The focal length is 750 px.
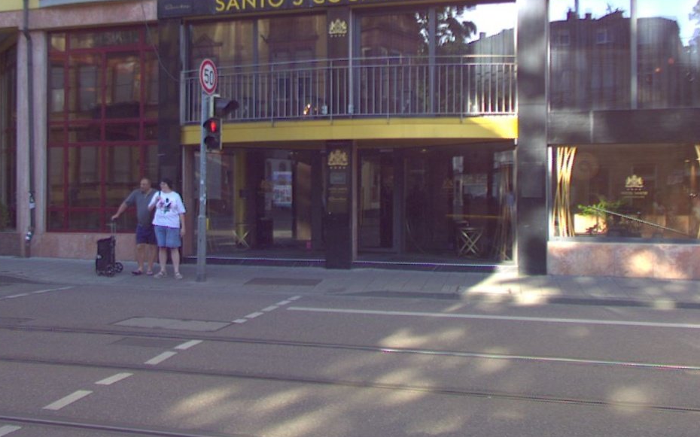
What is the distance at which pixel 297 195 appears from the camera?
80.3 ft

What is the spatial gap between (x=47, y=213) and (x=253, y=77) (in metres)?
5.45

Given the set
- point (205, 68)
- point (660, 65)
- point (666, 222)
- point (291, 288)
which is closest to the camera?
point (291, 288)

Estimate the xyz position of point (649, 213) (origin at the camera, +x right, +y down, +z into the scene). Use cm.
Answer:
(639, -13, 1688)

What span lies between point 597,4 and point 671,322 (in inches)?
257

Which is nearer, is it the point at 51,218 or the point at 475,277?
the point at 475,277

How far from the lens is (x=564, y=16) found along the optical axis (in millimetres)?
13766

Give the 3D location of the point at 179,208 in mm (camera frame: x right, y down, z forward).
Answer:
(-3091, -176, 13345)

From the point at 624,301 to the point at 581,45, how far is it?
496 cm

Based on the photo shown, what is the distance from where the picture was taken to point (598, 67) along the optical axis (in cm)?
1370

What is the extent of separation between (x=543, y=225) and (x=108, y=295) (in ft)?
24.5

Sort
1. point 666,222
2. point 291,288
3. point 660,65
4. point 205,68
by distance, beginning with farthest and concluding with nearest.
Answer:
1. point 666,222
2. point 205,68
3. point 660,65
4. point 291,288

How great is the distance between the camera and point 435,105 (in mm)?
13985

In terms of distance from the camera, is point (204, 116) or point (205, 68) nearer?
point (204, 116)

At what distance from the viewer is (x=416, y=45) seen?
14322 millimetres

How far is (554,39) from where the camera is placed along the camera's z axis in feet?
45.1

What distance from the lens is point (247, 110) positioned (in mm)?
14156

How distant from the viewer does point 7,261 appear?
49.5 ft

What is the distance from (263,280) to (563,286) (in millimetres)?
4907

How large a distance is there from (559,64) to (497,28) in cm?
126

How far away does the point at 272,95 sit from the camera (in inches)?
587

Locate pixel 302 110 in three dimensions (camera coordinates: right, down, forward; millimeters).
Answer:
(-945, -2031, 14462)

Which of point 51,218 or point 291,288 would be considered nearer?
point 291,288
